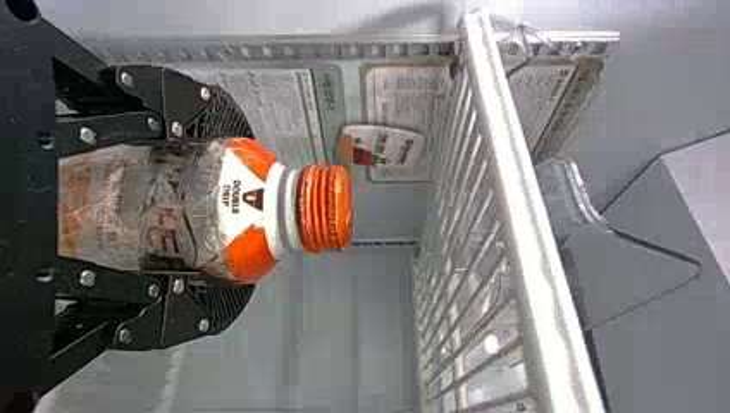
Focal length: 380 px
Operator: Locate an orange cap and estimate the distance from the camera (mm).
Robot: (326, 207), 152 mm
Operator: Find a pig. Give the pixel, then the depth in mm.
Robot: There isn't a pig in this view.
